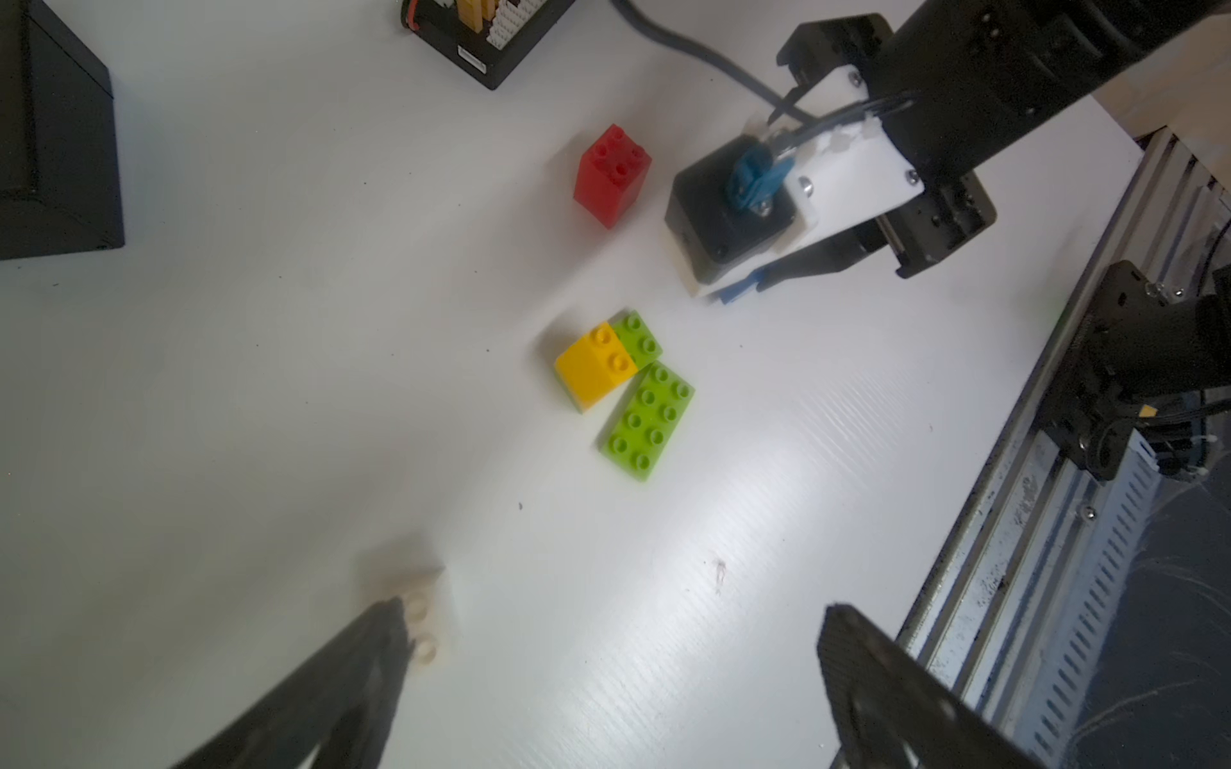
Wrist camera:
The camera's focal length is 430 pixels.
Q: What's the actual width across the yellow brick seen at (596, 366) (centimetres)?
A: Close to 3.8 cm.
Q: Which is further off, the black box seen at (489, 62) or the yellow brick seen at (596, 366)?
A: The black box sits farther back.
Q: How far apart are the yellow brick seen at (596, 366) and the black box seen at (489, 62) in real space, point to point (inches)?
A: My estimate is 7.8 in.
